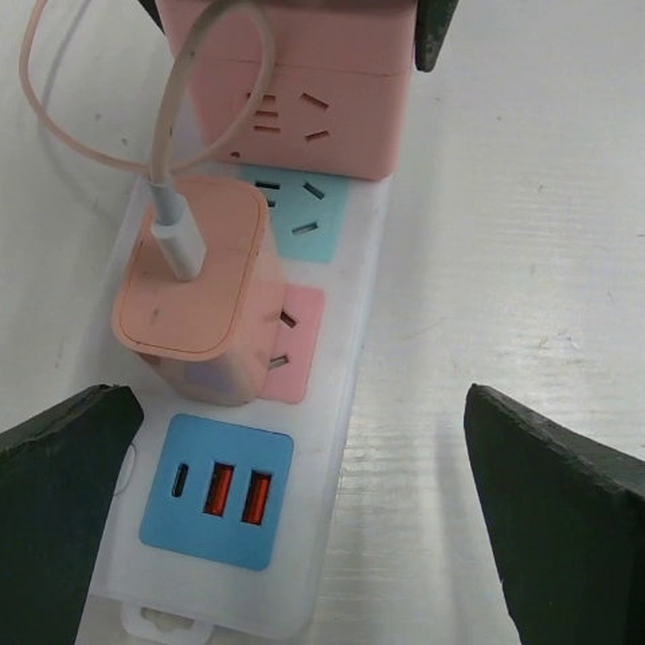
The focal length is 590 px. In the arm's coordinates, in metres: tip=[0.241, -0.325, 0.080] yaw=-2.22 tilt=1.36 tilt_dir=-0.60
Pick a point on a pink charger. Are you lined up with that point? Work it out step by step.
Pink charger: at (194, 282)
Spot straight below the gripper: (288, 419)
Offset right in the image ≈ -0.013 m
Offset up in the image ≈ 0.019 m
Image right, in the arm's axes = (cos(yaw), sin(yaw)) = (cos(-2.22), sin(-2.22)) = (-0.605, -0.797)
Image up, in the arm's axes = (-sin(yaw), cos(yaw)) = (0.797, -0.605)
Move = offset right · image right + offset up · image up = -0.013 · (-0.605, -0.797) + 0.019 · (0.797, -0.605) = (0.023, -0.001) m
Target = tip + move = (0.241, -0.325) + (0.023, -0.001) = (0.264, -0.326) m
Distance to move = √(0.023² + (-0.001)²) = 0.023 m
Lined up (within 0.02 m)? 0.023 ≥ 0.02, so no
